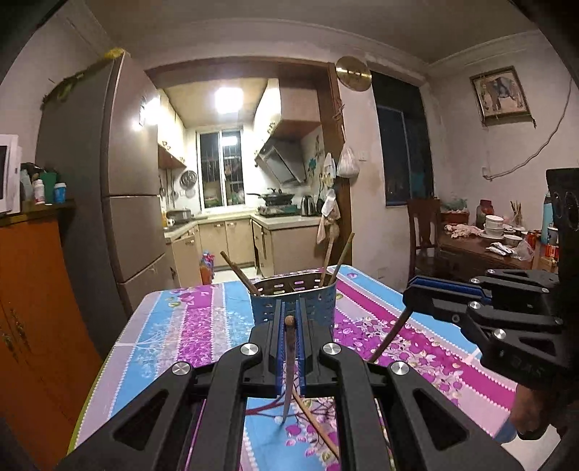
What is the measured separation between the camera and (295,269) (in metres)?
1.910

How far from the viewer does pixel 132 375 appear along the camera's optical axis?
29.3 cm

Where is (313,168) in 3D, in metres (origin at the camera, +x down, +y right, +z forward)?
(-0.778, 0.246, 2.126)

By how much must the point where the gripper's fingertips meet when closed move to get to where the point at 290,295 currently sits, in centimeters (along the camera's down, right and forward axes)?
(3.9, 0.4, 20.4)

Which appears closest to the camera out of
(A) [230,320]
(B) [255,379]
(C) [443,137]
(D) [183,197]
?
(B) [255,379]

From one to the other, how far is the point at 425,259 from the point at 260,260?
1.824m

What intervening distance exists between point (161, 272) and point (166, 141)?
1602 mm

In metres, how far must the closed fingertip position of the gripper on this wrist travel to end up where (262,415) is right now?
0.239

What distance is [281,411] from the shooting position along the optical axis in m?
0.257

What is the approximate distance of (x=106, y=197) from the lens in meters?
0.630

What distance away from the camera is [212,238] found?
3071 millimetres

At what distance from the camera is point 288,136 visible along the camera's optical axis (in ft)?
7.063

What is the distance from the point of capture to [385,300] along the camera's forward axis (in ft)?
1.815

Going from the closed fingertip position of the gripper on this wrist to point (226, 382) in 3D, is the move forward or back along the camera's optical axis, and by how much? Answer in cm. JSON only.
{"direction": "back", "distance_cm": 6.8}

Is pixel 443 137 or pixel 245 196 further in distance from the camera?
pixel 245 196

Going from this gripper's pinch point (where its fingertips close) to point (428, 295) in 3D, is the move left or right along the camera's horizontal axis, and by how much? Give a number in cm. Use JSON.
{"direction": "right", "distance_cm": 8.4}

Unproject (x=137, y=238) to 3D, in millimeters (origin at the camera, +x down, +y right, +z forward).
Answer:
(-36, -691, 854)

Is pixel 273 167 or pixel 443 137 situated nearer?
pixel 443 137

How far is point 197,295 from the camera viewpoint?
664mm

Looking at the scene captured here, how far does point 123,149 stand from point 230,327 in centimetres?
86.3

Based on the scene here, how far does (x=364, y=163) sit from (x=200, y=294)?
58.93 inches

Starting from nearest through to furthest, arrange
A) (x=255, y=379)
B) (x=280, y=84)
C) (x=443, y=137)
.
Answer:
(x=255, y=379) → (x=280, y=84) → (x=443, y=137)

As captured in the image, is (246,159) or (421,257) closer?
(421,257)

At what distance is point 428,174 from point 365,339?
224.4 cm

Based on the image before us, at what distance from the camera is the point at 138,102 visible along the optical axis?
0.741m

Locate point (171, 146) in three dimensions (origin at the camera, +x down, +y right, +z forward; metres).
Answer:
(-1.161, -1.350, 2.136)

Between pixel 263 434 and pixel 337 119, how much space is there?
70.04 inches
